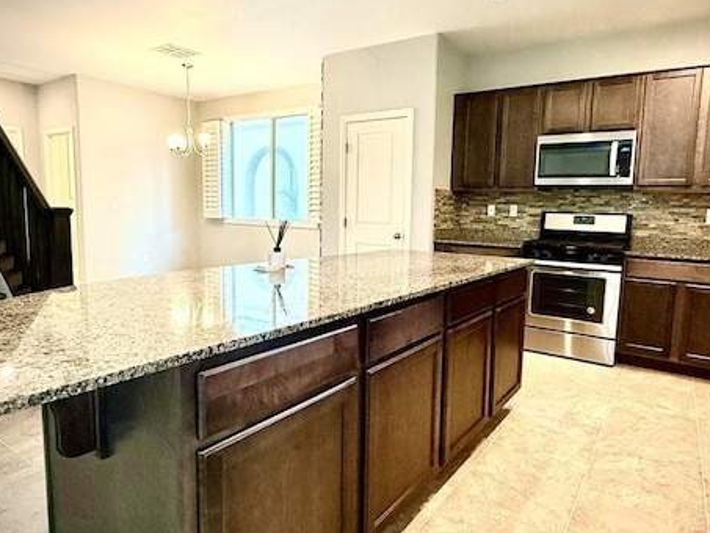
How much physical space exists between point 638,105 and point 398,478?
10.9ft

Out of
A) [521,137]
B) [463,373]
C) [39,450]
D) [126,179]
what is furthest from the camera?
[126,179]

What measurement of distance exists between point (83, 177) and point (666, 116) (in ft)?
20.2

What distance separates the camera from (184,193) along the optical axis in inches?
271

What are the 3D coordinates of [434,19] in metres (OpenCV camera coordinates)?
(0.63, -1.92, 3.49)

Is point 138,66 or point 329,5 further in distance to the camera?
point 138,66

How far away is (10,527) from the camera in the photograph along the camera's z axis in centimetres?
188

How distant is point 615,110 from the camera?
3.45 metres

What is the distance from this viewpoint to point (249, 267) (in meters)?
2.10

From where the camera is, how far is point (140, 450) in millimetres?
1069

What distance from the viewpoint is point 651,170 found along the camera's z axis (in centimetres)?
333

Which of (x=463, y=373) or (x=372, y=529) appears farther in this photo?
(x=463, y=373)

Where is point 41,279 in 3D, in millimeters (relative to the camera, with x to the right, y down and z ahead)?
(-1844, 76, 2909)

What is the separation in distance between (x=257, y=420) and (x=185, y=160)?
6.42 metres

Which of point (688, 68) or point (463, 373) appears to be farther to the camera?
point (688, 68)

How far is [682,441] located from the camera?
2316mm

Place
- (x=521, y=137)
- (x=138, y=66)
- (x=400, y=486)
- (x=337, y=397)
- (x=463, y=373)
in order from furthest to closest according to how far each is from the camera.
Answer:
(x=138, y=66), (x=521, y=137), (x=463, y=373), (x=400, y=486), (x=337, y=397)

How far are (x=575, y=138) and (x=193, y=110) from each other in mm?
5437

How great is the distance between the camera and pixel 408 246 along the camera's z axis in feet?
13.7

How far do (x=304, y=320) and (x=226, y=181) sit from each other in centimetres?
587

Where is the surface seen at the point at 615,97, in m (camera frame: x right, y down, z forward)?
(2.07, -1.34, 3.45)

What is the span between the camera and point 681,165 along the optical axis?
322cm

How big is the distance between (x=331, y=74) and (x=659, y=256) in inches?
130
